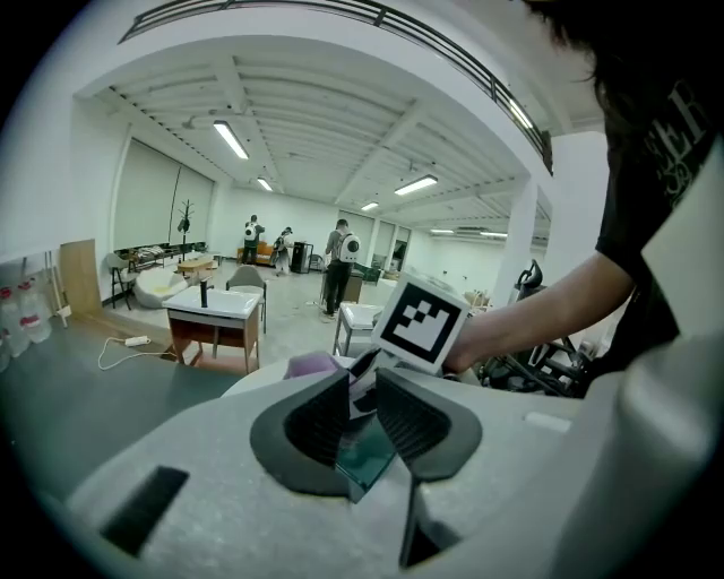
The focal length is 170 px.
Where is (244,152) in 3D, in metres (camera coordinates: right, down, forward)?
(-1.980, -2.248, 2.101)

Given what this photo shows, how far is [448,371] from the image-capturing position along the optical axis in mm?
159

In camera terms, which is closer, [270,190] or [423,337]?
[423,337]

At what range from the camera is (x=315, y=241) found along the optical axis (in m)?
5.03

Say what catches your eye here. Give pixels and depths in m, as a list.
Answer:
- thick square column [519, 244]: 1.519 m

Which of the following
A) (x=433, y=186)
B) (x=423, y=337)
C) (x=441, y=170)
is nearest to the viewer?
(x=423, y=337)

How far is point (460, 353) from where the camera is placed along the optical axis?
0.15m

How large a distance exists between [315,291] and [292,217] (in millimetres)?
2436

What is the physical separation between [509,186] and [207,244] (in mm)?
7421

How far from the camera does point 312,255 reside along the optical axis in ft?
16.84

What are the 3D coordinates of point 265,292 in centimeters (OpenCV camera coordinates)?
(-126.5, 9.8, 205.2)

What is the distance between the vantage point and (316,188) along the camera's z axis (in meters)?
4.55

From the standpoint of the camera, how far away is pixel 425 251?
491.7 cm

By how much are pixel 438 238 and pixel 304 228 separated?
4051 millimetres

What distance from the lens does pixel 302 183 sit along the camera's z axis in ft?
14.29

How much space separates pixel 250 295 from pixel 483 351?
1.47 meters

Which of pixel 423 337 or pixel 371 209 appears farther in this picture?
pixel 371 209

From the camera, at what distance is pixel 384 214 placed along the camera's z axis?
453.0 cm
